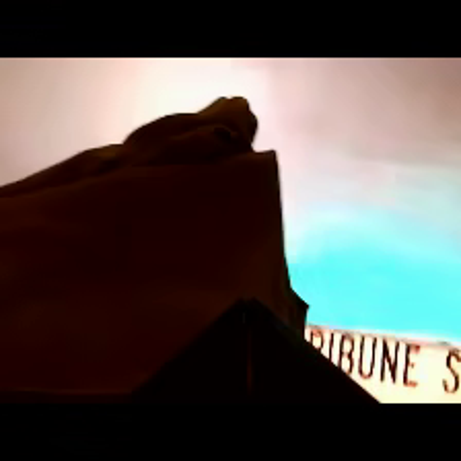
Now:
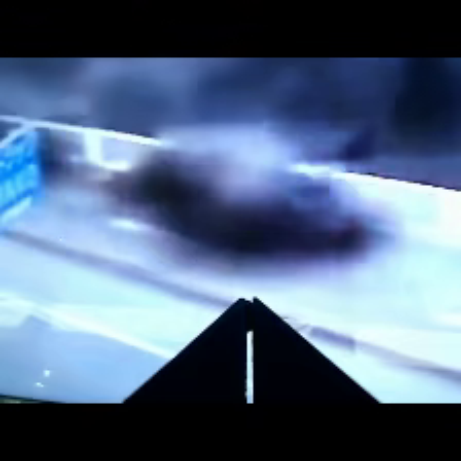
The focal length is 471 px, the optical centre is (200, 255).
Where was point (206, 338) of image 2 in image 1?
on the gripper
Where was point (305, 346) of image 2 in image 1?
on the gripper
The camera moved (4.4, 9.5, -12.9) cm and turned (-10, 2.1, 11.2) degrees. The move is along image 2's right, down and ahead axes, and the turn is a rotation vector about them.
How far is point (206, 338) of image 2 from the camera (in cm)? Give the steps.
In image 1: it moves with the camera, so can't triangulate
Estimated depth ~ 12.9 cm
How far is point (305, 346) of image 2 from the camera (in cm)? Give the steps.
In image 1: it moves with the camera, so can't triangulate
Estimated depth ~ 12.2 cm
